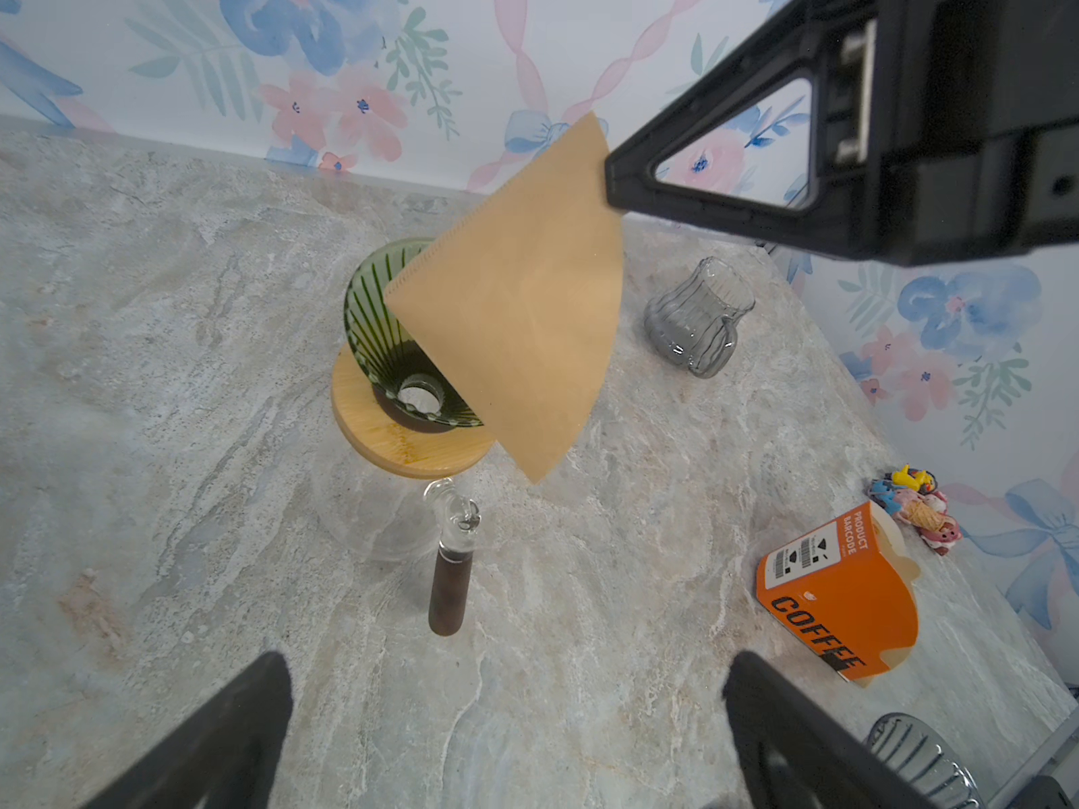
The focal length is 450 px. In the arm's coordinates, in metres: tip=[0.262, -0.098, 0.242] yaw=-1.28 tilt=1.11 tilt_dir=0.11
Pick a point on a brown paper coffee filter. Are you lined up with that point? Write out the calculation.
Brown paper coffee filter: pixel (521, 315)
Going straight down, the gripper lands at: (375, 729)
Offset right in the image: about 0.011 m
Offset up in the image: about 0.120 m
Image right, in the arm's axes = (cos(yaw), sin(yaw)) = (cos(-1.28), sin(-1.28)) = (0.287, -0.958)
Image up, in the arm's axes = (-sin(yaw), cos(yaw)) = (0.958, 0.287)
Move = offset right * image right + offset up * image up = 0.011 * (0.287, -0.958) + 0.120 * (0.958, 0.287) = (0.118, 0.024) m
New position = tip + move = (0.262, -0.098) + (0.118, 0.024) = (0.380, -0.074) m
Distance to move = sqrt(0.118^2 + 0.024^2) = 0.120 m
Lined up (within 0.02 m)? 0.120 >= 0.02, so no
